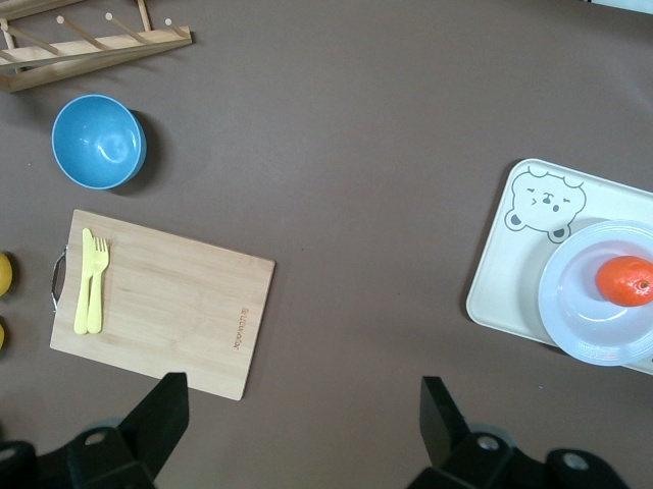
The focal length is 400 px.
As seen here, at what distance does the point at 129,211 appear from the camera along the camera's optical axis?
631 mm

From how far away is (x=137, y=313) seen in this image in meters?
0.64

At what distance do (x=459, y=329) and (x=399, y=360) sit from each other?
0.353 ft

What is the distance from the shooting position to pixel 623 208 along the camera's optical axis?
595mm

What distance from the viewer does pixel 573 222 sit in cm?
60.1

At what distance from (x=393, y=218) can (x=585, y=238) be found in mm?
295

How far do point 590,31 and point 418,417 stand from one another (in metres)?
0.64

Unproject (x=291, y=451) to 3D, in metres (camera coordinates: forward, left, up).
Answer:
(0.663, 0.065, -0.343)

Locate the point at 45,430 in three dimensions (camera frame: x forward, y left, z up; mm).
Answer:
(678, 491, -314)

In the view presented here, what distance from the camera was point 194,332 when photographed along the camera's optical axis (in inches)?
24.99

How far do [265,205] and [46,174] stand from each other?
0.36 metres

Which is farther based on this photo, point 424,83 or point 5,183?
point 5,183

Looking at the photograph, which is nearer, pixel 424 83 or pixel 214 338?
pixel 424 83

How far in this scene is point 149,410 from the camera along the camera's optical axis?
12.3 cm

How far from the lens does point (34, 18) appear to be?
23.89 inches

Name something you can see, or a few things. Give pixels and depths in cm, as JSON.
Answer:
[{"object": "plate", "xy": [570, 306], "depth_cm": 61.3}, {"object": "orange", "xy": [624, 280], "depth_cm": 54.7}]

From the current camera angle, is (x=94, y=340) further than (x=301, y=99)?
Yes

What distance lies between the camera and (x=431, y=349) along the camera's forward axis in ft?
2.08
